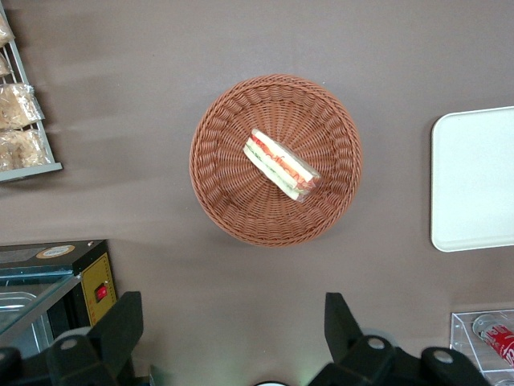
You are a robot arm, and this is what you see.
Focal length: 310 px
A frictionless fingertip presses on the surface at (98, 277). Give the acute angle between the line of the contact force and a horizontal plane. ~1°
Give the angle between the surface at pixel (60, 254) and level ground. ~89°
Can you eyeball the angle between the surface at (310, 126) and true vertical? ~85°
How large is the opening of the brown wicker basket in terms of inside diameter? ~274 mm
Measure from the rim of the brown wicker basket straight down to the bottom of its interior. ~45 mm
